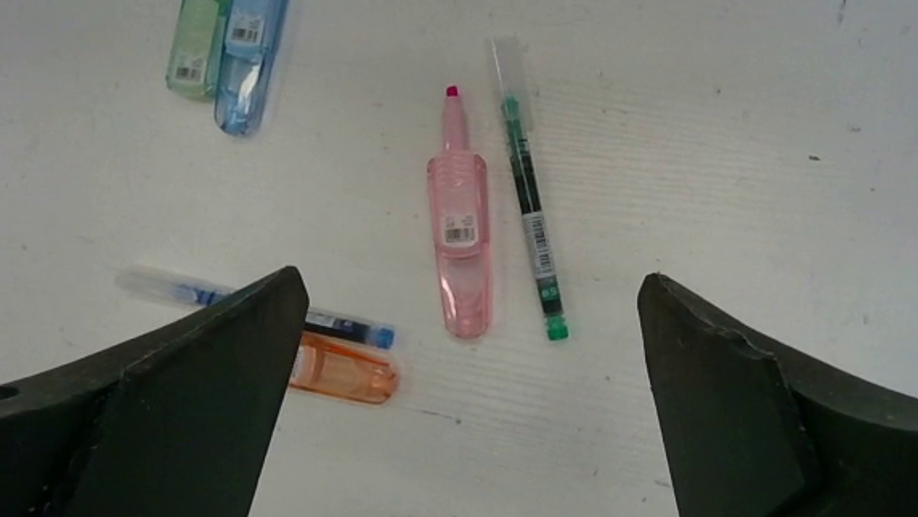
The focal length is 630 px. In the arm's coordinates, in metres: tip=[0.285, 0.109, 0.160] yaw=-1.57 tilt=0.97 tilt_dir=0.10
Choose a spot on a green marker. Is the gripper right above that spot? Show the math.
Green marker: pixel (507, 65)
Going straight down, the gripper lands at: (527, 278)
Offset right in the picture ≈ -0.008 m
Offset up in the picture ≈ 0.100 m
Picture right, in the arm's axes = (cos(yaw), sin(yaw)) = (cos(-1.57), sin(-1.57)) = (0.001, -1.000)
Picture up, in the arm's axes = (-sin(yaw), cos(yaw)) = (1.000, 0.001)
Move = offset right * picture right + offset up * picture up = -0.008 * (0.001, -1.000) + 0.100 * (1.000, 0.001) = (0.100, 0.008) m
Goal = tip + move = (0.285, 0.109) + (0.100, 0.008) = (0.385, 0.117) m
Distance to move = sqrt(0.100^2 + 0.008^2) = 0.100 m
Lined up (within 0.02 m)? 0.100 >= 0.02, so no
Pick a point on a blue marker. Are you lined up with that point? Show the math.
Blue marker: pixel (259, 2)
Going straight down, the gripper lands at: (527, 278)
Offset right in the picture ≈ -0.128 m
Offset up in the picture ≈ 0.131 m
Picture right, in the arm's axes = (cos(yaw), sin(yaw)) = (cos(-1.57), sin(-1.57)) = (0.001, -1.000)
Picture up, in the arm's axes = (-sin(yaw), cos(yaw)) = (1.000, 0.001)
Move = offset right * picture right + offset up * picture up = -0.128 * (0.001, -1.000) + 0.131 * (1.000, 0.001) = (0.131, 0.128) m
Goal = tip + move = (0.285, 0.109) + (0.131, 0.128) = (0.416, 0.237) m
Distance to move = sqrt(0.131^2 + 0.128^2) = 0.183 m
Lined up (within 0.02 m)? 0.183 >= 0.02, so no
